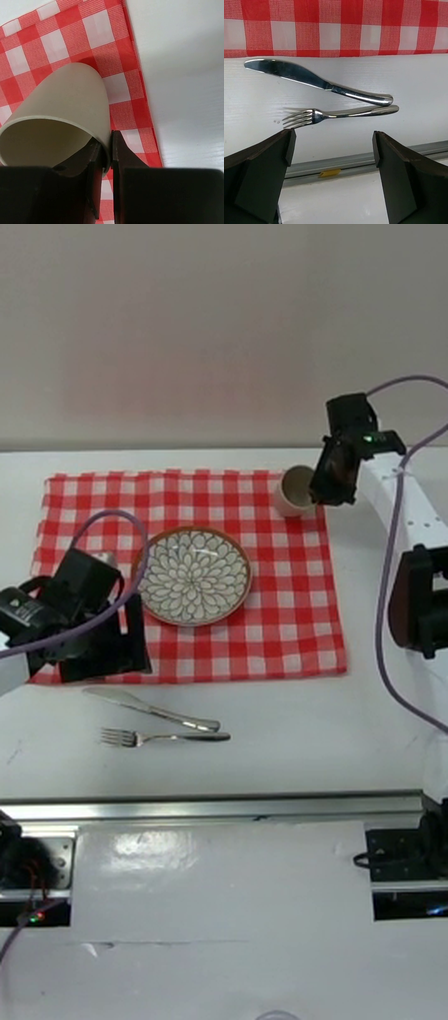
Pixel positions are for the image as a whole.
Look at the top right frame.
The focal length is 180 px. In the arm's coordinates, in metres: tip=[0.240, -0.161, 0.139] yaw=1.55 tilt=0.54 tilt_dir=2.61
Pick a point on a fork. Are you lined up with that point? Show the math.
Fork: at (340, 114)
Where the gripper would land: (310, 89)
Gap right in the picture ≈ 0.044 m
Gap up in the picture ≈ -0.044 m
Picture right, in the arm's axes = (cos(yaw), sin(yaw)) = (cos(1.55), sin(1.55)) = (0.021, 1.000)
Picture up, in the arm's axes = (-sin(yaw), cos(yaw)) = (-1.000, 0.021)
Move = gap right · picture right + gap up · picture up = 0.044 · (0.021, 1.000) + (-0.044) · (-1.000, 0.021) = (0.045, 0.043) m
Goal = tip + move = (0.240, -0.161) + (0.045, 0.043) = (0.285, -0.118) m
Length of the move = √(0.045² + 0.043²) = 0.062 m
Lined up (within 0.02 m)? 0.062 ≥ 0.02, so no
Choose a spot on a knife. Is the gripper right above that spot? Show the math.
Knife: at (317, 83)
Where the gripper would land: (310, 89)
Gap right in the picture ≈ 0.009 m
Gap up in the picture ≈ 0.009 m
Picture right, in the arm's axes = (cos(yaw), sin(yaw)) = (cos(1.55), sin(1.55)) = (0.021, 1.000)
Picture up, in the arm's axes = (-sin(yaw), cos(yaw)) = (-1.000, 0.021)
Move = gap right · picture right + gap up · picture up = 0.009 · (0.021, 1.000) + 0.009 · (-1.000, 0.021) = (-0.009, 0.009) m
Goal = tip + move = (0.240, -0.161) + (-0.009, 0.009) = (0.231, -0.152) m
Length of the move = √((-0.009)² + 0.009²) = 0.013 m
Lined up (within 0.02 m)? 0.013 < 0.02, so yes
